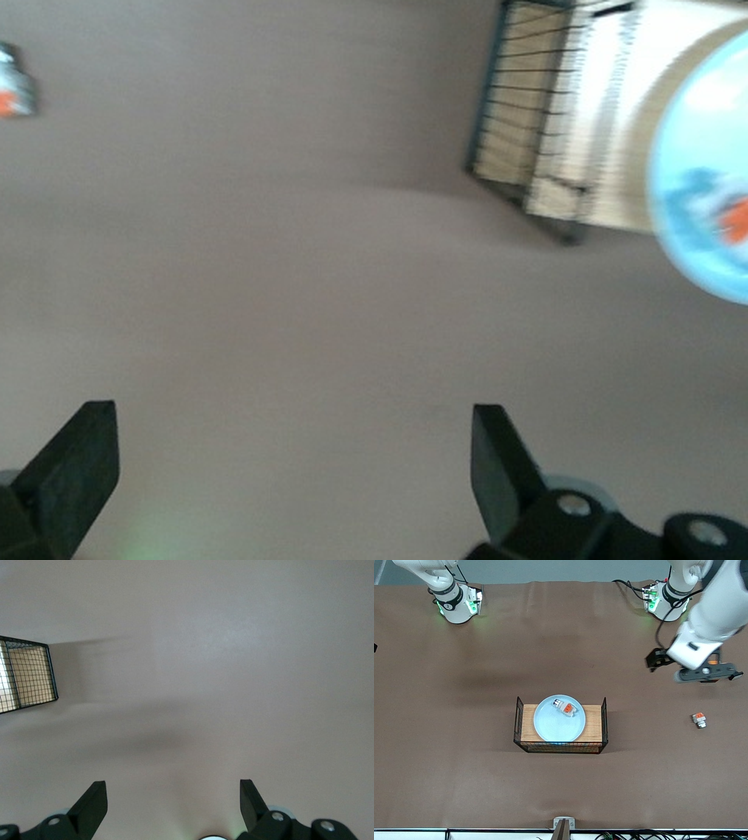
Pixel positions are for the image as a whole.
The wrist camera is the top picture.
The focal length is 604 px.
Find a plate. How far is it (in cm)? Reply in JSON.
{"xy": [723, 134], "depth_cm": 38.1}
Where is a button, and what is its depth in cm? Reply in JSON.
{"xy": [747, 219], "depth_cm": 38.4}
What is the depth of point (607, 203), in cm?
40.3
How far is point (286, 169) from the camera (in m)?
0.552
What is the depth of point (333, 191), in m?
0.555
